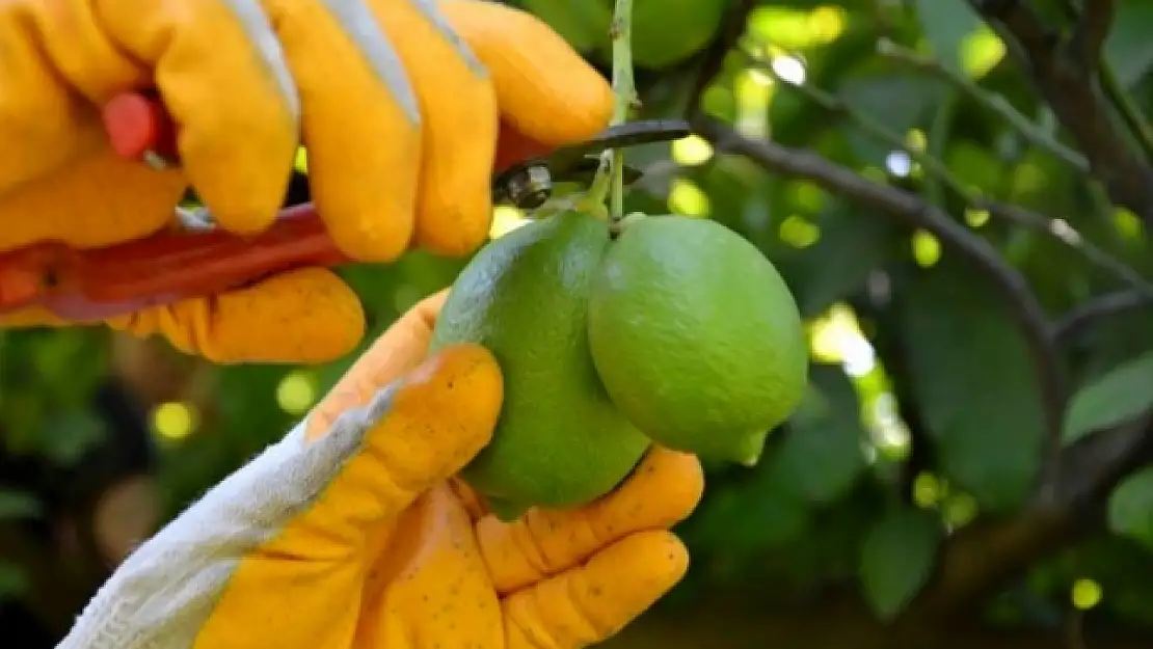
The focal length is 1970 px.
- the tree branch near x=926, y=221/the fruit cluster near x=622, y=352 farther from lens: The tree branch.
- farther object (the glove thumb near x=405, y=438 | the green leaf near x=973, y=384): The green leaf.
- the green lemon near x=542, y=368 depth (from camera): 51 centimetres.
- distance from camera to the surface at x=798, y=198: 89 centimetres.
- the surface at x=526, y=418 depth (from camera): 51 centimetres.
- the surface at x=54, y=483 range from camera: 101 centimetres.
